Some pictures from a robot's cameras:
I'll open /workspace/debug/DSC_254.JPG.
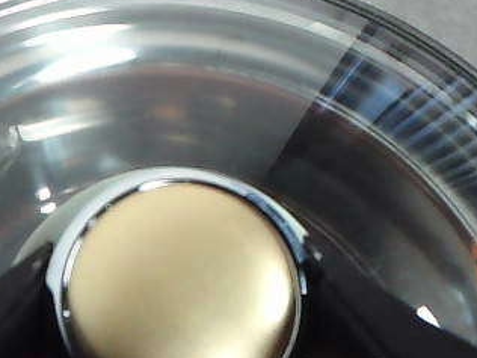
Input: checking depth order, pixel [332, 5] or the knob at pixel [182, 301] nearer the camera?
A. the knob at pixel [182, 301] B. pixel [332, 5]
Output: A.
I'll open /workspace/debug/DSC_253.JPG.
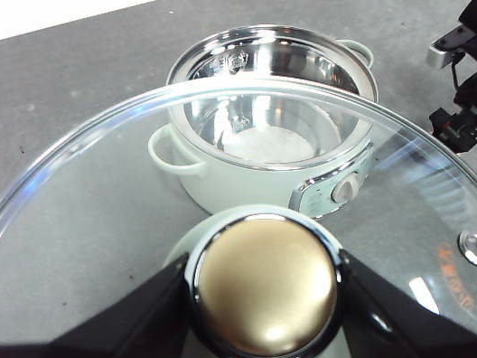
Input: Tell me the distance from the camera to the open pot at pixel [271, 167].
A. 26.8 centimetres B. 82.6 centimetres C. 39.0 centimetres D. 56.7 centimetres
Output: C.
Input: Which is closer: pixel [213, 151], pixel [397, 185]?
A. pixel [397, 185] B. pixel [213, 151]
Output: B.
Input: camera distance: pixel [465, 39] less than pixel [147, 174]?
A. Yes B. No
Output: A.
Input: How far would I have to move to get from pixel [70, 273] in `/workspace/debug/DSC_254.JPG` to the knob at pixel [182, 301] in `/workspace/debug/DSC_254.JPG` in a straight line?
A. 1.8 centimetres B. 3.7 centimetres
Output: A.
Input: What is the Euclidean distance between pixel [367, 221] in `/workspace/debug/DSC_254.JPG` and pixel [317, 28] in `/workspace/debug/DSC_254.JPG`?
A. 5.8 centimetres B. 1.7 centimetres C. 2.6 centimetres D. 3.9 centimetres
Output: A.
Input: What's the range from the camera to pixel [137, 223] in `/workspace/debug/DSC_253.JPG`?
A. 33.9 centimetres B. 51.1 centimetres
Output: B.
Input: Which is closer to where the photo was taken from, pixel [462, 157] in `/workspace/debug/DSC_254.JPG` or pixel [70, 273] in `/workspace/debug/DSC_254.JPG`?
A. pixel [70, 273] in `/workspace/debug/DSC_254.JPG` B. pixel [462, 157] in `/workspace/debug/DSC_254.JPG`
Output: A.
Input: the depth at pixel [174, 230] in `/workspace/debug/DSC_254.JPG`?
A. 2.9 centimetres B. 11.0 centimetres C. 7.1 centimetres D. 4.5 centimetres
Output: B.
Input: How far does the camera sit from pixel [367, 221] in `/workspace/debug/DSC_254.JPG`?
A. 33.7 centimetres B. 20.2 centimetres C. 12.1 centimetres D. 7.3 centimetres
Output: B.
